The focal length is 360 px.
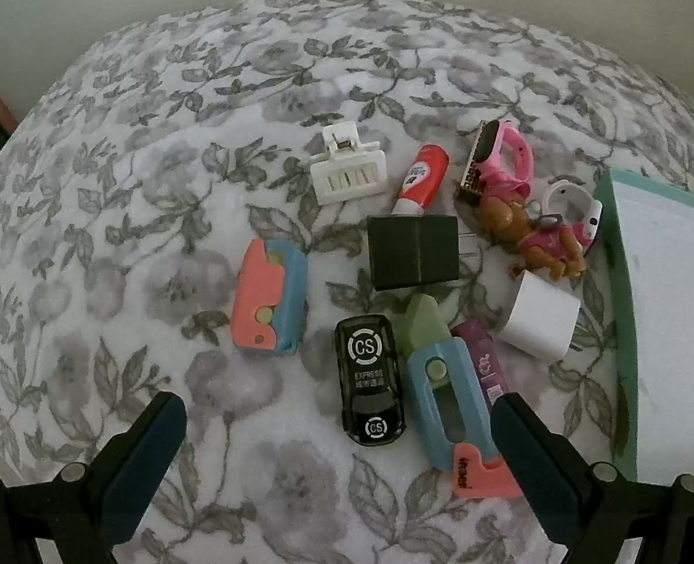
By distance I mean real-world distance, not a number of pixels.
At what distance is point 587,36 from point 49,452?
0.805 metres

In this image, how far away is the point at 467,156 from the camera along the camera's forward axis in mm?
266

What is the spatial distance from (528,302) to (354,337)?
0.102 metres

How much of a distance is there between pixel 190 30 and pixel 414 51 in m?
0.353

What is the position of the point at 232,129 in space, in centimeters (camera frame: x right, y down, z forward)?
(-9.9, -13.4, 28.5)

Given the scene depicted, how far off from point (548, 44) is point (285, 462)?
527mm

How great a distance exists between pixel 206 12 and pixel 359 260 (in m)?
0.542

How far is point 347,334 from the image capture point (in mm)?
191

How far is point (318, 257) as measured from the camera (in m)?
0.239

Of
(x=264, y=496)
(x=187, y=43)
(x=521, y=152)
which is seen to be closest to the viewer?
(x=264, y=496)

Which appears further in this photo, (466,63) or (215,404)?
(466,63)

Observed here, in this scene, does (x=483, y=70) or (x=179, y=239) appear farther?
(x=483, y=70)

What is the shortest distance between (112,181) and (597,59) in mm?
603

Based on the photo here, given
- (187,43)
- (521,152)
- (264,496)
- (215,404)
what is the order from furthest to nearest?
(187,43), (521,152), (215,404), (264,496)

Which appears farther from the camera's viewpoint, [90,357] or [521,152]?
[521,152]

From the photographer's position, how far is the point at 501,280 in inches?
8.78

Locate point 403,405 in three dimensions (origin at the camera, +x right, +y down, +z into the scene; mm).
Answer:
(31, 66, 185)

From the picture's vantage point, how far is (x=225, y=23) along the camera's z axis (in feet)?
1.343

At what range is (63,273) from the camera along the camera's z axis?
0.257m

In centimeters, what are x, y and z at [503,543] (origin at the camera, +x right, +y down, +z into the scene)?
(9.4, 15.3, 15.6)

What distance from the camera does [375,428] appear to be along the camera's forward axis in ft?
0.588

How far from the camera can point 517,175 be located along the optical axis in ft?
0.828

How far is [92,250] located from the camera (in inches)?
10.34
